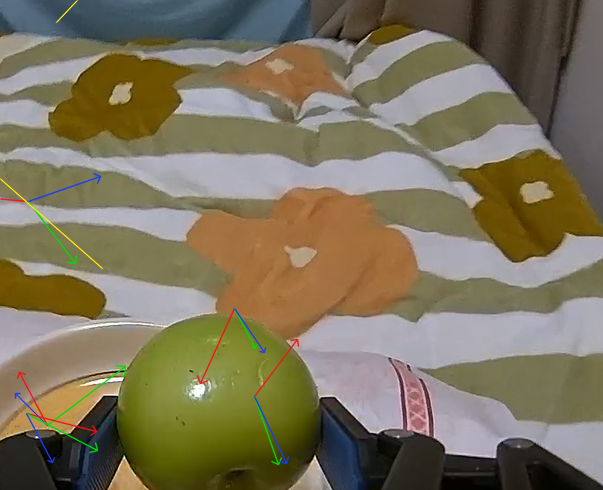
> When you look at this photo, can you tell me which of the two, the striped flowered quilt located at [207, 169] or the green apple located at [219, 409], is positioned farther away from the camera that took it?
striped flowered quilt
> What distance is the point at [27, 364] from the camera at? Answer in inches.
11.0
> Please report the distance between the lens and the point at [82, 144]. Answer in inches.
32.6
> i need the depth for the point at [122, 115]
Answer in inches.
33.8
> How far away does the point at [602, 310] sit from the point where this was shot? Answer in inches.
21.9
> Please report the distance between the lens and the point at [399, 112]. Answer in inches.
38.5
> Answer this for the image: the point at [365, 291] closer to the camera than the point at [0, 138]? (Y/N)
Y
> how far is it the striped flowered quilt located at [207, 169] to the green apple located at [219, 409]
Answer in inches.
26.9
